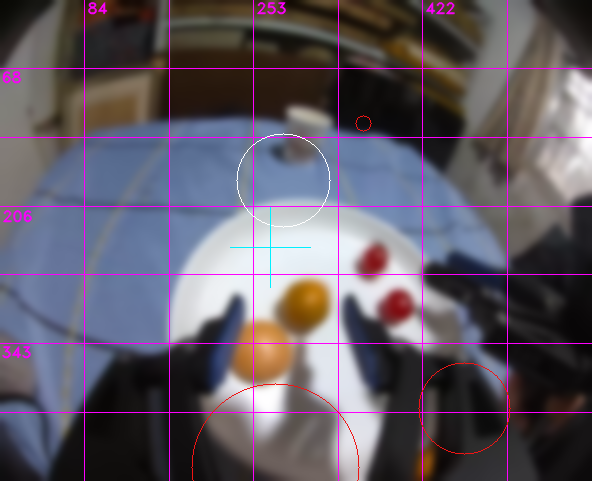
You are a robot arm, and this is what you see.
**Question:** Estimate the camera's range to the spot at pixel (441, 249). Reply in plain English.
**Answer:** Around 302mm.

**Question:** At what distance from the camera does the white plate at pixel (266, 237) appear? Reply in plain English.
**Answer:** Estimated at 211mm.

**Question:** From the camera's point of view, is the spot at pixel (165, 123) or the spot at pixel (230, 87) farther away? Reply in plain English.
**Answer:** The spot at pixel (230, 87), I'd say.

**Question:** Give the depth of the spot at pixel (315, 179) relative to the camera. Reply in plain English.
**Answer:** The depth is 339mm.

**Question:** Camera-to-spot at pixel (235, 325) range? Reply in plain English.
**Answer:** 99mm, roughly.

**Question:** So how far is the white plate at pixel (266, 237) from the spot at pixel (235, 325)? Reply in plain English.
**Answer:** They're about 120mm apart.

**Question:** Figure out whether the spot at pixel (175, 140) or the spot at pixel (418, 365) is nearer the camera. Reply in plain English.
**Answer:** The spot at pixel (418, 365), I think.

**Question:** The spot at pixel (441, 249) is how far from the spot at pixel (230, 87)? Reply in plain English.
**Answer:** About 1096mm apart.

